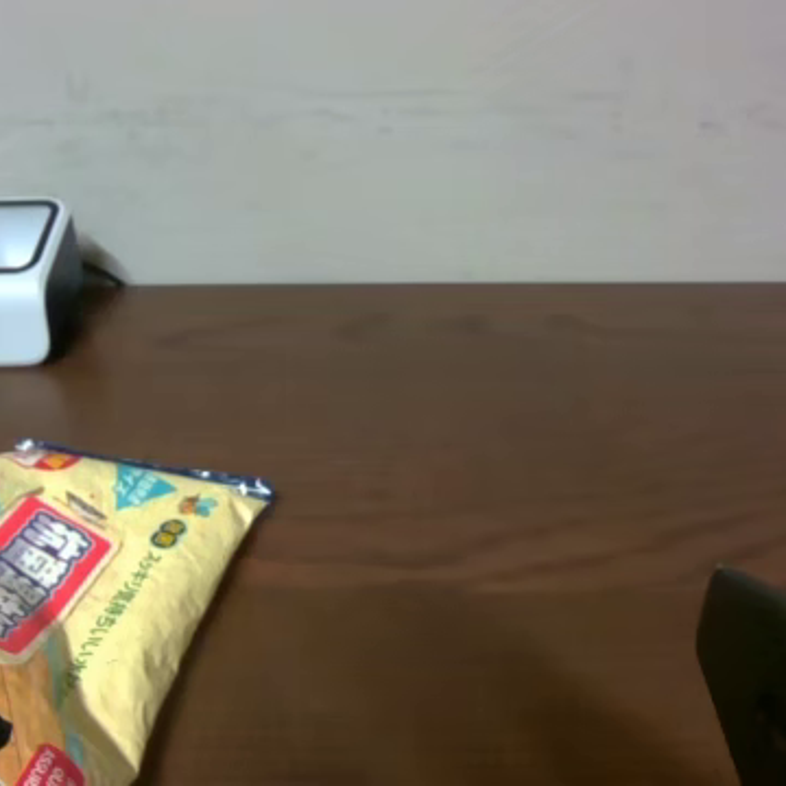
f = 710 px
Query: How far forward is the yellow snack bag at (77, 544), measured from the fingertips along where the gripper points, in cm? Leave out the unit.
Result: 16.6
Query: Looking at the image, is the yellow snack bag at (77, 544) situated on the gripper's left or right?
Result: left
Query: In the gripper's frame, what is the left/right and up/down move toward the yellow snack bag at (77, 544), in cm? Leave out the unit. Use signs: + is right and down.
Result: [-10.1, 10.8]
